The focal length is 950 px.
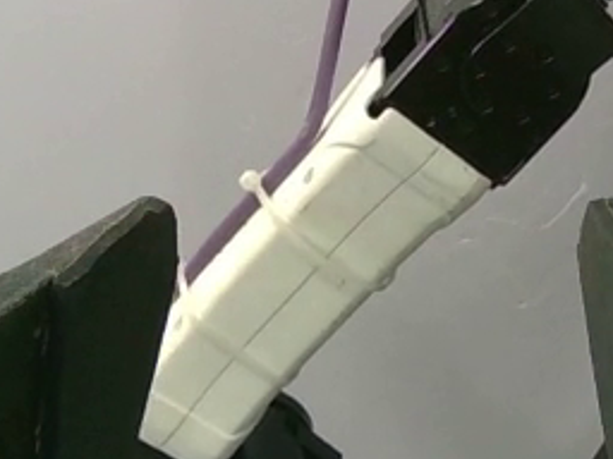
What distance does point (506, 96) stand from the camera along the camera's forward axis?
1.048 feet

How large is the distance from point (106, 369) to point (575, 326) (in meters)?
0.782

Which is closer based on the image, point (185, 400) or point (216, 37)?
point (185, 400)

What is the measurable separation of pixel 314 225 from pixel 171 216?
0.209 meters

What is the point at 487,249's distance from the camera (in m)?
0.822

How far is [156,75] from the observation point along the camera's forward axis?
0.741 metres

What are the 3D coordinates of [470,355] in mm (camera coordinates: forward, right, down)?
(836, 145, 109)

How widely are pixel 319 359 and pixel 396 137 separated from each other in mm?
495

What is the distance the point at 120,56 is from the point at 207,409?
0.404m

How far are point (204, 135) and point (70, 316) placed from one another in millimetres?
658

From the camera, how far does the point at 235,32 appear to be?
0.746 meters

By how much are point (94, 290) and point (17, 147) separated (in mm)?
649

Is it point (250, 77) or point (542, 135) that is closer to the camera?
point (542, 135)

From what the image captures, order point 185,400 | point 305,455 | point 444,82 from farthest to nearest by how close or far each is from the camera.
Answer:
point 305,455 > point 185,400 > point 444,82

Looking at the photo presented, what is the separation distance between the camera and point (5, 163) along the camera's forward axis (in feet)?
2.404

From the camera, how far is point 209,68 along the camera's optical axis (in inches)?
29.45

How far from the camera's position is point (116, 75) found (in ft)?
2.413

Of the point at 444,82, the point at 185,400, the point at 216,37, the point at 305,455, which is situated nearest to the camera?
the point at 444,82

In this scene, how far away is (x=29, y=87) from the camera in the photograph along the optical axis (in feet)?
2.378

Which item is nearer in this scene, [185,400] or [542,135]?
[542,135]

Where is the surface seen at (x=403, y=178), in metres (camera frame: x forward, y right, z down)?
(0.343, 0.036, -0.019)

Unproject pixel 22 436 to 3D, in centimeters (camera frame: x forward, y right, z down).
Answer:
(9.6, -2.6, 1.9)

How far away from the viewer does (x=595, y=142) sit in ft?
2.715
